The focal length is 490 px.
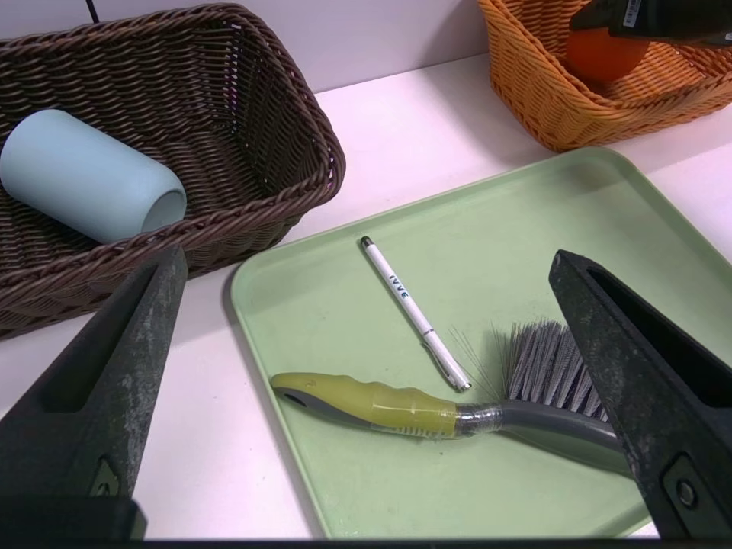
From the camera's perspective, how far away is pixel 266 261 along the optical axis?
1.211 feet

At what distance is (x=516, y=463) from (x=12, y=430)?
0.310 m

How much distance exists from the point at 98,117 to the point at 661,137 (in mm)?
525

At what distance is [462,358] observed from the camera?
13.94 inches

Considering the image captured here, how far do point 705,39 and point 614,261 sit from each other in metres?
0.180

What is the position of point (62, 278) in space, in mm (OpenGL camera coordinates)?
(-158, -2, -243)

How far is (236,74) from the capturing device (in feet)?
1.268

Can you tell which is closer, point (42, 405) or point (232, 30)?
point (42, 405)

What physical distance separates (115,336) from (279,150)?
0.295 metres

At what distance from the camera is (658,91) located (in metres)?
0.536

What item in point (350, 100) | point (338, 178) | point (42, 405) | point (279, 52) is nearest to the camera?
point (42, 405)

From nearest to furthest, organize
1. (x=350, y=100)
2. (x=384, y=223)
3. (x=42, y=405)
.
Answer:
(x=42, y=405) → (x=384, y=223) → (x=350, y=100)

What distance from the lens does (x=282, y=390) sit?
307 mm

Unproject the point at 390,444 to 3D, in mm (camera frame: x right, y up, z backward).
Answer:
(15, -109, -316)

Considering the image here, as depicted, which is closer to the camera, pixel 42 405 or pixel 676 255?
pixel 42 405

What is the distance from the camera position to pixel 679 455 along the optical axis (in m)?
0.082

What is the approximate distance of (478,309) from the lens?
0.378 m

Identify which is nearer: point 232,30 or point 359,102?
point 232,30

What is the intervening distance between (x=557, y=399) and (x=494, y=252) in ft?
0.448

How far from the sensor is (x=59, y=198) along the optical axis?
0.305m

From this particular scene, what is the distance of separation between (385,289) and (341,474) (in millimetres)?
137

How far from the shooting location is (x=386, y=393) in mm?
306

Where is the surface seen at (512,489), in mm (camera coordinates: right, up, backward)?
(91, -134, -312)
